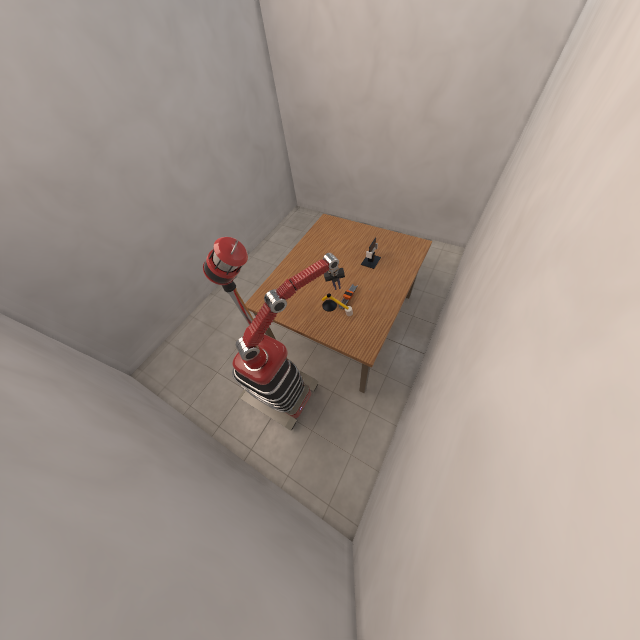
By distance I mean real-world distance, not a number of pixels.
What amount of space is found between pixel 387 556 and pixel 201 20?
375.1 centimetres

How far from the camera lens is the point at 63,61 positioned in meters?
1.564

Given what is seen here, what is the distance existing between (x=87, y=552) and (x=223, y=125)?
3356 mm

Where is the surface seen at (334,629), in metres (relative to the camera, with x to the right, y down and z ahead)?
(0.039, 0.837, 0.666)

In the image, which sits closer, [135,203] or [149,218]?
[135,203]

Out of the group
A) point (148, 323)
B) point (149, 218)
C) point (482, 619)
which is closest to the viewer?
point (482, 619)

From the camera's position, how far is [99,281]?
2169mm

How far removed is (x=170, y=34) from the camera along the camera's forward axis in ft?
6.453

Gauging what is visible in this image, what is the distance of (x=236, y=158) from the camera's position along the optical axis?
9.509 feet

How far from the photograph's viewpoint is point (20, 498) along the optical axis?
0.449 metres

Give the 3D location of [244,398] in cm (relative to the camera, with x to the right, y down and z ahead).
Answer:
(-71.0, 73.8, 231.8)

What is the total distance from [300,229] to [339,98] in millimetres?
1629

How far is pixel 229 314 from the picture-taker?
3.085 metres

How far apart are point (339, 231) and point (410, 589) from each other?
8.143 feet

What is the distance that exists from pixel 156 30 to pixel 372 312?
8.940 ft

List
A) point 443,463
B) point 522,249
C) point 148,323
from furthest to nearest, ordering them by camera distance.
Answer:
point 148,323 → point 522,249 → point 443,463

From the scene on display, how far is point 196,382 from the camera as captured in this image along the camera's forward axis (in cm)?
262.4

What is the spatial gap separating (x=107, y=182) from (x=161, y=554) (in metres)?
2.544

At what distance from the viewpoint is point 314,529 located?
4.877ft

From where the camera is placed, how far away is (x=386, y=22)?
2120mm

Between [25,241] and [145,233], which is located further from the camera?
[145,233]

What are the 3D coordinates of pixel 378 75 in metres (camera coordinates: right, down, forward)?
(0.572, -2.392, 2.410)
